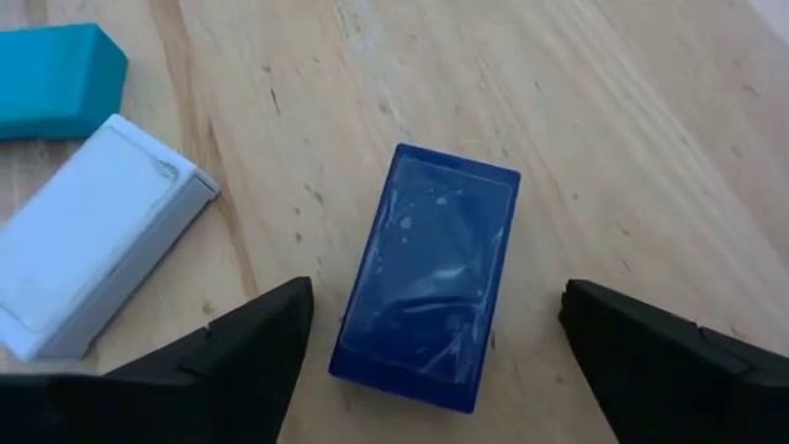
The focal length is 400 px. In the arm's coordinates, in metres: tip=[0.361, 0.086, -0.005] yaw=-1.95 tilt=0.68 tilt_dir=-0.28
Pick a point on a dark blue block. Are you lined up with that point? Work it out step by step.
Dark blue block: pixel (430, 290)
Where the gripper would land, going straight down: (435, 290)
Offset right in the image ≈ -0.001 m
Offset up in the image ≈ -0.003 m
Image right, in the arm's axes = (cos(yaw), sin(yaw)) = (cos(-1.95), sin(-1.95)) = (-0.370, -0.929)
Image up, in the arm's axes = (-sin(yaw), cos(yaw)) = (0.929, -0.370)
Move = offset right × image right + offset up × image up = -0.001 × (-0.370, -0.929) + (-0.003) × (0.929, -0.370) = (-0.002, 0.002) m
Target = tip + move = (0.361, 0.086) + (-0.002, 0.002) = (0.359, 0.088) m
Distance to move = √((-0.002)² + 0.002²) = 0.003 m
Lined up (within 0.02 m)? 0.003 < 0.02, so yes
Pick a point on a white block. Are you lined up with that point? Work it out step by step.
White block: pixel (91, 247)
Where the gripper would land, going straight down: (435, 290)
Offset right in the image ≈ -0.089 m
Offset up in the image ≈ 0.008 m
Image right, in the arm's axes = (cos(yaw), sin(yaw)) = (cos(-1.95), sin(-1.95)) = (-0.370, -0.929)
Image up, in the arm's axes = (-sin(yaw), cos(yaw)) = (0.929, -0.370)
Move = offset right × image right + offset up × image up = -0.089 × (-0.370, -0.929) + 0.008 × (0.929, -0.370) = (0.040, 0.080) m
Target = tip + move = (0.361, 0.086) + (0.040, 0.080) = (0.401, 0.166) m
Distance to move = √(0.040² + 0.080²) = 0.089 m
Lined up (within 0.02 m)? 0.089 ≥ 0.02, so no
